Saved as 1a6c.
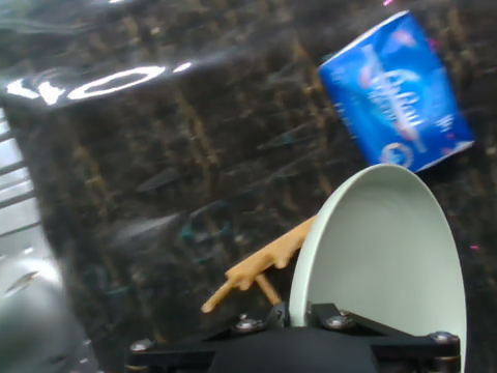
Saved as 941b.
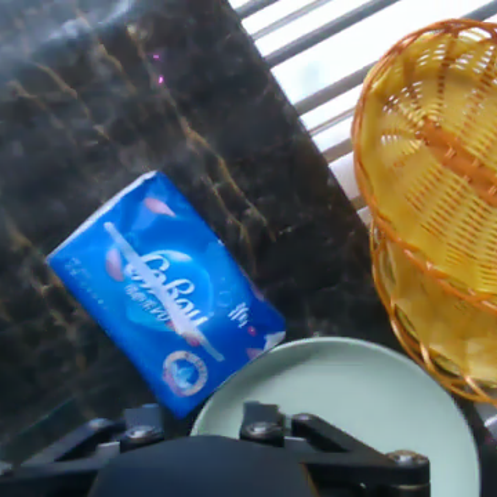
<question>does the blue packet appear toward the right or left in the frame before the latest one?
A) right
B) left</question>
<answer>A</answer>
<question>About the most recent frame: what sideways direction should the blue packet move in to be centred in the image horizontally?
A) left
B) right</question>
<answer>B</answer>
